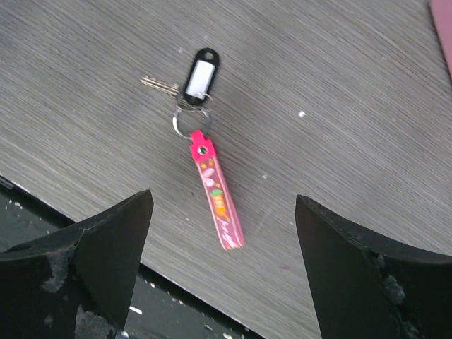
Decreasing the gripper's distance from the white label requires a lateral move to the left.
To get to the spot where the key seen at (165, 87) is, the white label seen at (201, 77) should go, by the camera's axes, 3.0 cm to the left, 0.8 cm down and 0.3 cm forward.
